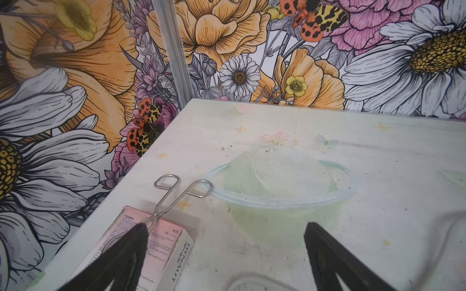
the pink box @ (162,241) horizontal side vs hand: left
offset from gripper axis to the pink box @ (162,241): left: 0.081 metres and down: 0.107 metres
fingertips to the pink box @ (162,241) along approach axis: 0.065 metres
